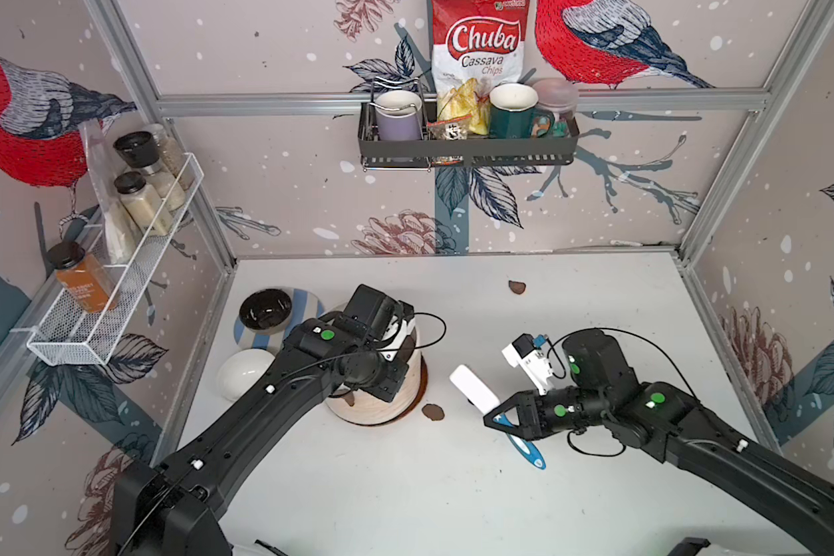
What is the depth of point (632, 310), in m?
1.125
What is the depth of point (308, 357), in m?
0.542
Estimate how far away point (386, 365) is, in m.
0.717
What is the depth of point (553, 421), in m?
0.660
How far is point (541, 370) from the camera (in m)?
0.702
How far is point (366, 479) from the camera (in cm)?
88.9
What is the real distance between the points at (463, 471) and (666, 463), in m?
0.409
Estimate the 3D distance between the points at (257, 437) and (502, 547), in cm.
52.2
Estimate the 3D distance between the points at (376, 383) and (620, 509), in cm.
50.1
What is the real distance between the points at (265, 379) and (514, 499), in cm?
53.6
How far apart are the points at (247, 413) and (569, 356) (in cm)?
38.8
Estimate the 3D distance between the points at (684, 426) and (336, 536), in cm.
59.3
